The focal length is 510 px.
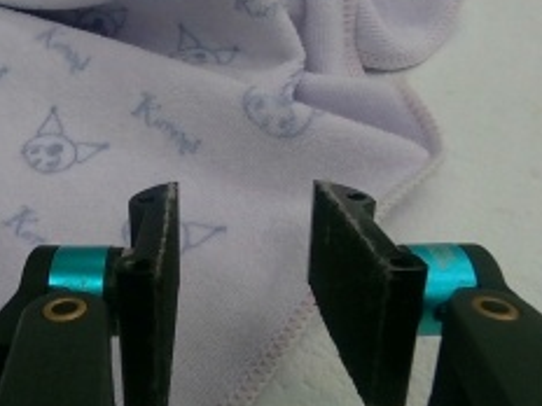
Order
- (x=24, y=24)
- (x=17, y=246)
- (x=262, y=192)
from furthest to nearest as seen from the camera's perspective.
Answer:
(x=24, y=24) → (x=262, y=192) → (x=17, y=246)

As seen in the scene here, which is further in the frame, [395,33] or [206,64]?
[395,33]

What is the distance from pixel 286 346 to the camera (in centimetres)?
13.4

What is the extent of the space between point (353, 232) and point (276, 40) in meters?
0.109

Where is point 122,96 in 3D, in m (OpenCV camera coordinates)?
(-0.049, -0.035, 0.162)

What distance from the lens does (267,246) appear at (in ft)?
0.457

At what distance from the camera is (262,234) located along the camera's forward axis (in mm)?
142

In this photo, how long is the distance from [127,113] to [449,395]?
126 millimetres

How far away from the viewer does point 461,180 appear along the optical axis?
17.4 cm

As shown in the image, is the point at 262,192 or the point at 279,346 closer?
the point at 279,346

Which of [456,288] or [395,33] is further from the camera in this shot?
[395,33]

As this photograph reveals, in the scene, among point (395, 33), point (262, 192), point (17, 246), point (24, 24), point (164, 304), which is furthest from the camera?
point (395, 33)

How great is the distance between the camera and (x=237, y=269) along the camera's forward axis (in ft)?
0.437

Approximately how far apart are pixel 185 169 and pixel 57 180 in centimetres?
4.0

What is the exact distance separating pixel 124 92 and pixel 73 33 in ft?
0.106

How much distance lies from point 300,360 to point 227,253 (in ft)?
0.109

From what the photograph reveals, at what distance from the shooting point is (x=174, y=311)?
0.286 feet

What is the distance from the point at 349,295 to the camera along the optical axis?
0.087 metres

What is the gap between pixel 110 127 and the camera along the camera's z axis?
16.0 cm

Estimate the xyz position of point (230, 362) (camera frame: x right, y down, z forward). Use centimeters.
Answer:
(-1.1, 4.1, 13.0)

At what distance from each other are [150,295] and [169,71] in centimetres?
11.0

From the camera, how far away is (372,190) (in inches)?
6.13

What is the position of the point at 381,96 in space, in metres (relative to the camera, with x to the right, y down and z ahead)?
(0.037, -0.037, 0.183)
